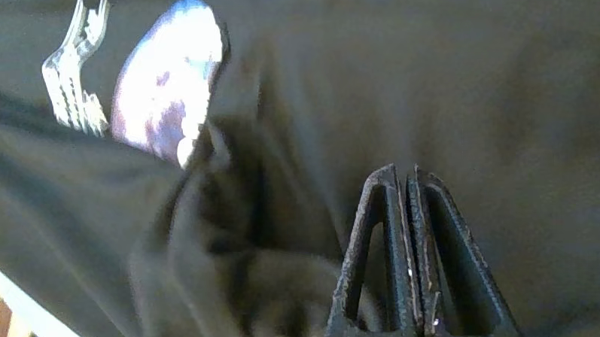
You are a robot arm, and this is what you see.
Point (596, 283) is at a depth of 12.2 centimetres.
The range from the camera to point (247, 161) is 18.0 centimetres.
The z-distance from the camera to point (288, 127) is 17.5 centimetres.
